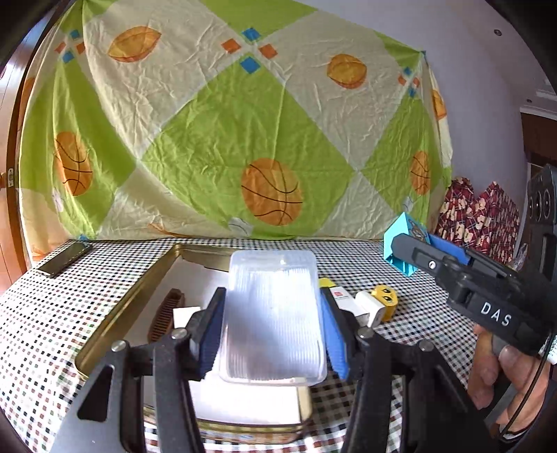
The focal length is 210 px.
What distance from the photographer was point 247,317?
0.339 ft

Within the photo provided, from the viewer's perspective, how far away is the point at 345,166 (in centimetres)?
51.3

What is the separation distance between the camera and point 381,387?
0.151 feet

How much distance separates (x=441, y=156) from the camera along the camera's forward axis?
2.020ft

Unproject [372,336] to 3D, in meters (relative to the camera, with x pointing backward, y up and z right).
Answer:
(-0.071, -0.038, 0.039)

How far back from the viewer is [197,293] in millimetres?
294

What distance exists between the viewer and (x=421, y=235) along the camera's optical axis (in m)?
0.143

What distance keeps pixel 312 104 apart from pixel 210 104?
241mm

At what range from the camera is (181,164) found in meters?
0.409

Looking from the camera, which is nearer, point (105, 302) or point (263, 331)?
point (263, 331)

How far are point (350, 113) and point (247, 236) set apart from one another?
1.412 feet

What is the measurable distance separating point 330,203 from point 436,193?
560 millimetres

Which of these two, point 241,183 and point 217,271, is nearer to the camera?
point 217,271

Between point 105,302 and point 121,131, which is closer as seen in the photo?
point 105,302

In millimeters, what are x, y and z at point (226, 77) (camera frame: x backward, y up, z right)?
(-360, 352, -99)

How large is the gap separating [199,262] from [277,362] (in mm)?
302

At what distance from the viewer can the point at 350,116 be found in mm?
470

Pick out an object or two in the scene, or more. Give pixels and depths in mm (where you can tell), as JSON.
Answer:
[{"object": "gold tin", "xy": [115, 317], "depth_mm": 171}, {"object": "clear plastic box", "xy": [273, 314]}]
